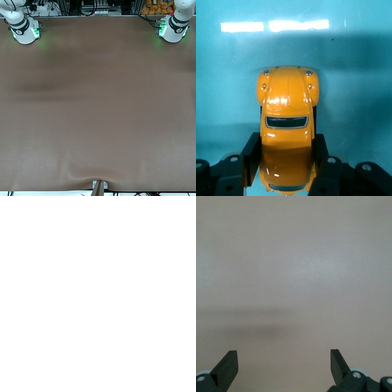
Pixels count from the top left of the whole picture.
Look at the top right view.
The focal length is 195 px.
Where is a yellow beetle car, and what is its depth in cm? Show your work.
Position in the image: (287, 121)
Opposite edges: (260, 131), (315, 131)
Size in pixels = 315 - 260 = 55 px
Physical size ≈ 3.8 cm
Depth = focal length × physical size / size in pixels = 195 × 3.8 / 55 = 13.5 cm
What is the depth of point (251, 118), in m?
0.179
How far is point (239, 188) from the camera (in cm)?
8.6
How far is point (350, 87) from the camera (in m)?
0.167
